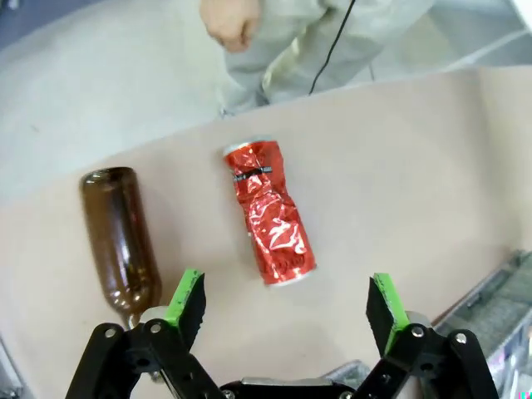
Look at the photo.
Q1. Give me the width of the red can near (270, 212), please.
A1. 43 mm

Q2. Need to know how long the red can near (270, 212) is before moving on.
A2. 119 mm

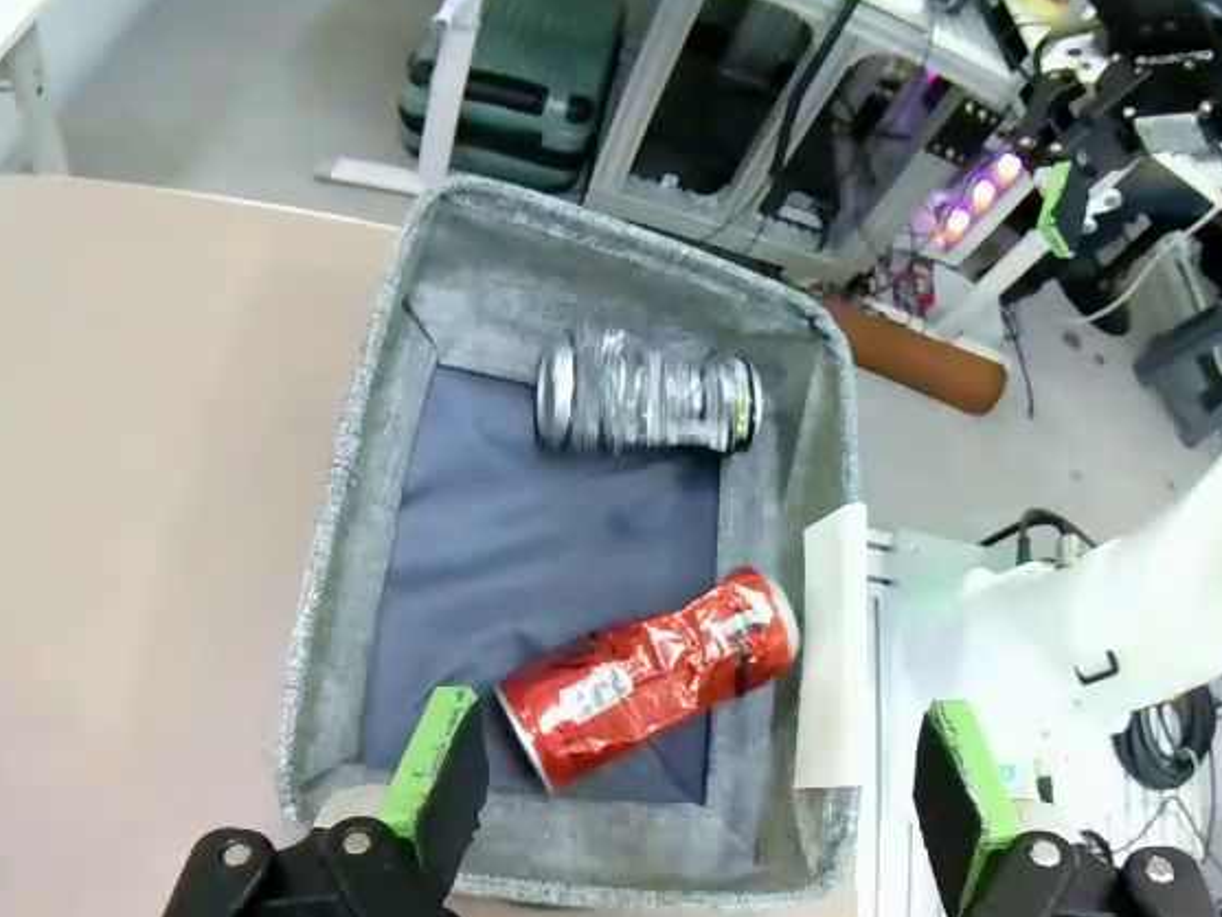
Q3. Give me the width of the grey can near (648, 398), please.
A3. 55 mm

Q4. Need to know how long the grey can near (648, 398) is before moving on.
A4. 125 mm

